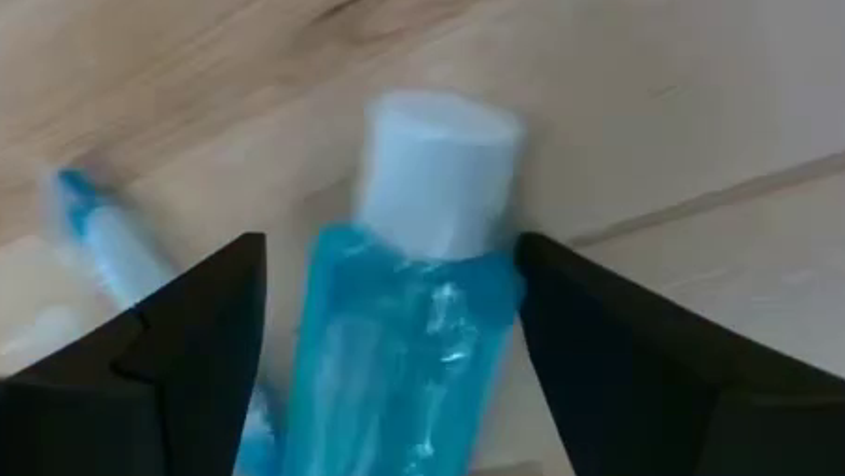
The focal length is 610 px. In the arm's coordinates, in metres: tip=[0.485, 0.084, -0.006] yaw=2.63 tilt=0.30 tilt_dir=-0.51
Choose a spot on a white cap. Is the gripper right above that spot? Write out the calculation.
White cap: at (443, 150)
Spot straight below the gripper: (392, 257)
Offset right in the image ≈ 0.008 m
Offset up in the image ≈ 0.022 m
Image right, in the arm's axes = (cos(yaw), sin(yaw)) = (cos(2.63), sin(2.63)) = (-0.872, 0.490)
Image up, in the arm's axes = (-sin(yaw), cos(yaw)) = (-0.490, -0.872)
Move = offset right × image right + offset up × image up = 0.008 × (-0.872, 0.490) + 0.022 × (-0.490, -0.872) = (-0.018, -0.015) m
Target = tip + move = (0.485, 0.084) + (-0.018, -0.015) = (0.467, 0.069) m
Distance to move = √((-0.018)² + (-0.015)²) = 0.023 m
Lined up (within 0.02 m)? 0.023 ≥ 0.02, so no
